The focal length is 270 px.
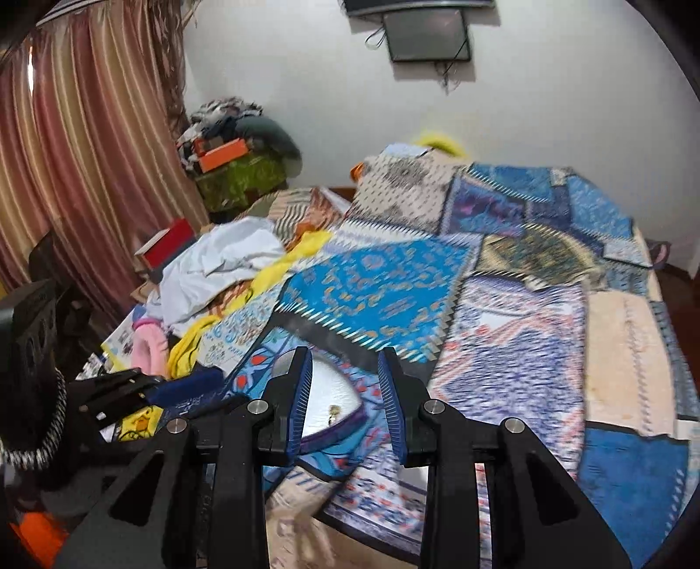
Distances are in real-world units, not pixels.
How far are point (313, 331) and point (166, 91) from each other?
2.12 m

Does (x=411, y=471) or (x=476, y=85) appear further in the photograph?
(x=476, y=85)

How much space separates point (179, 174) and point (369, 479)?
1.88m

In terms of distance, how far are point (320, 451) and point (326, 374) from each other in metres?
0.08

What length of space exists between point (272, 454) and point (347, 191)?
3.346 ft

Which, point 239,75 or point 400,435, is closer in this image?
point 400,435

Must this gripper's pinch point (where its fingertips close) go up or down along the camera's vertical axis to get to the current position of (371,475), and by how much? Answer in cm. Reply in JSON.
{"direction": "down", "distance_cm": 9.3}

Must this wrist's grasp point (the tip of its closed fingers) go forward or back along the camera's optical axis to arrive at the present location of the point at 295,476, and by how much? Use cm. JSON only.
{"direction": "forward", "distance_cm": 5.7}

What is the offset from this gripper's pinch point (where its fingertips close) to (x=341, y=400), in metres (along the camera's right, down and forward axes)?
(-0.001, 0.060, 0.092)

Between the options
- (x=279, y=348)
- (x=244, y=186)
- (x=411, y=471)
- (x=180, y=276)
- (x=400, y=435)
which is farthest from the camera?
(x=244, y=186)

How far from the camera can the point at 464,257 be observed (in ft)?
1.33

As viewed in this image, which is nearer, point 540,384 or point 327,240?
point 540,384

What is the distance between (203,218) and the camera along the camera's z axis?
1.63m

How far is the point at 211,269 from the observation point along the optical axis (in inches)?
27.88

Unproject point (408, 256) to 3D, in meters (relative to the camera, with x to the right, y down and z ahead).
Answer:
(0.105, -0.052, 0.408)

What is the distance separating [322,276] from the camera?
0.36 metres

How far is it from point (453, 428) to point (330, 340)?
0.24 meters

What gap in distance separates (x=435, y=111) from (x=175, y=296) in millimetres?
1398

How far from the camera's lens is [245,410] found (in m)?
0.07

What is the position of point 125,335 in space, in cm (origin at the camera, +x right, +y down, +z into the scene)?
(-73.8, 15.7, 69.8)

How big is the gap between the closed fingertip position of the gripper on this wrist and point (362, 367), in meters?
0.15

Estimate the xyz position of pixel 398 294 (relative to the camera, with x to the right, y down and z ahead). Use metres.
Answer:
(0.072, 0.006, 0.334)

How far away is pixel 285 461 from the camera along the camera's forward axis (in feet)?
0.21

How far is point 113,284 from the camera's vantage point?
1.20 meters

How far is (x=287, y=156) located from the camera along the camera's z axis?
5.220ft

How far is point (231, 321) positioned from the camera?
0.38 meters

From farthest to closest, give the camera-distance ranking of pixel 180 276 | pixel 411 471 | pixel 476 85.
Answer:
pixel 476 85
pixel 180 276
pixel 411 471
